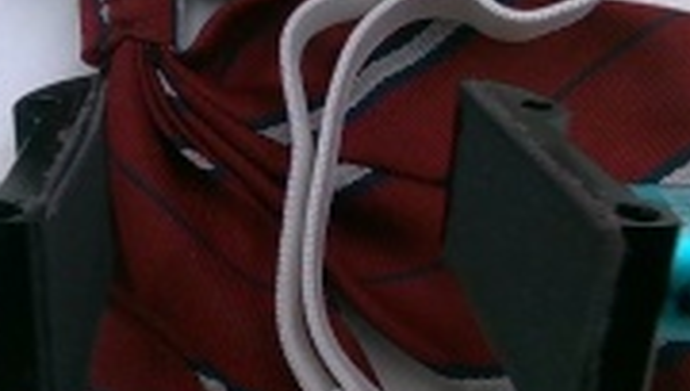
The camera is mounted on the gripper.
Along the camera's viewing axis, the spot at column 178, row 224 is 12cm out.
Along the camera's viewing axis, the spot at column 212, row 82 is 12cm out.
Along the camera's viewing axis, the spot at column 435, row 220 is 13cm out.
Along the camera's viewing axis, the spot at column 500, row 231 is 9cm out.
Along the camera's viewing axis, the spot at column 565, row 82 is 13cm out.
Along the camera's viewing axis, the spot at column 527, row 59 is 13cm out.
